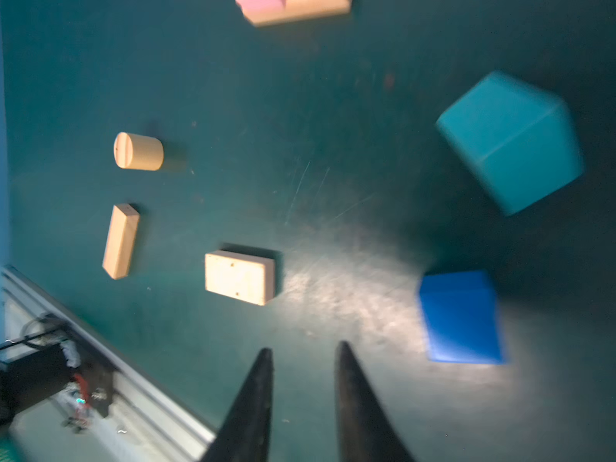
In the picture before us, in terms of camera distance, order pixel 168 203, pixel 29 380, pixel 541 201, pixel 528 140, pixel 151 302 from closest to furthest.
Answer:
pixel 528 140
pixel 541 201
pixel 168 203
pixel 151 302
pixel 29 380

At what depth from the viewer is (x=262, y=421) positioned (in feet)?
0.229

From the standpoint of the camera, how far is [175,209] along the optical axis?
244 millimetres

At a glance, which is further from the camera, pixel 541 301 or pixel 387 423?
pixel 541 301

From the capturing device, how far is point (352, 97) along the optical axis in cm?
15.7

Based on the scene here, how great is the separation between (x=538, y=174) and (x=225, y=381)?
261 mm

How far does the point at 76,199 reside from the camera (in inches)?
13.18

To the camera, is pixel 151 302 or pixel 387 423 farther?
pixel 151 302

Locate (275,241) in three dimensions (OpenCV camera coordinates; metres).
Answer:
(-0.025, 0.006, 0.196)

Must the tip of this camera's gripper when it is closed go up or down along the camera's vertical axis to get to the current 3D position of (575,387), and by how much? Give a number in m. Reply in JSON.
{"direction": "down", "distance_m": 0.023}

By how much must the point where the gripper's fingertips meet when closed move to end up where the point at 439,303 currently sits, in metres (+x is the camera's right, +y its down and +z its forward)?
(0.064, -0.014, 0.025)

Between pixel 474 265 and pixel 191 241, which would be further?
pixel 191 241

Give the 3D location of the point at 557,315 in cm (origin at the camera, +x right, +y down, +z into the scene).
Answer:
(11.6, 3.7, 12.7)

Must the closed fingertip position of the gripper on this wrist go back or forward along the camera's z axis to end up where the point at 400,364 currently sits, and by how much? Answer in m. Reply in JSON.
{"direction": "forward", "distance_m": 0.067}

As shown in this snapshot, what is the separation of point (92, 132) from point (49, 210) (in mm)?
173

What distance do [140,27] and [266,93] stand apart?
0.174 m

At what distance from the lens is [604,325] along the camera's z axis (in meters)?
0.121

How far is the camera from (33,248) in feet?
1.385

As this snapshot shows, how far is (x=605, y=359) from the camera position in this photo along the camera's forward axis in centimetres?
12.2

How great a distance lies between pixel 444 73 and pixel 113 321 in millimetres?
408

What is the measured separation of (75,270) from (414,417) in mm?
439

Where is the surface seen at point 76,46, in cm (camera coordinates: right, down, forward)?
(-28.7, -21.4, 29.6)

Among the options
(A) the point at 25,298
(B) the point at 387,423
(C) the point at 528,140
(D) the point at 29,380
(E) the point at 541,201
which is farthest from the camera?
(A) the point at 25,298

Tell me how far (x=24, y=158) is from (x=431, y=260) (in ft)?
2.004

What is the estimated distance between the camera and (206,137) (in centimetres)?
21.5

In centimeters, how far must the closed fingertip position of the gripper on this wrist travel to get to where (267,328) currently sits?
11.8

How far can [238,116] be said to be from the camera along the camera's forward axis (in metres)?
0.197
